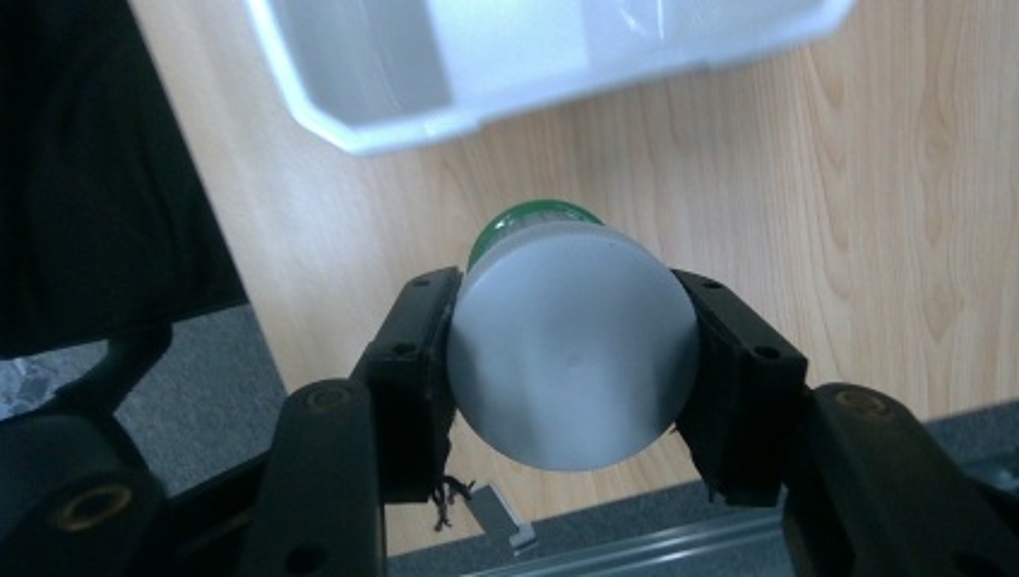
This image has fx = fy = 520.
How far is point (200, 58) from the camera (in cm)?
25.8
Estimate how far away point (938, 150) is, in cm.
30.4
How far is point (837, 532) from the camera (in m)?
0.063
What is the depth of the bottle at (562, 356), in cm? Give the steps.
Actual size ≈ 4.1 cm
Edges: (502, 453), (634, 241)
Size in the image = √((634 − 502)² + (453 − 241)²) = 250 px
Distance from the camera = focal length × actual size / size in the image = 520 × 4.1 / 250 = 8.5 cm
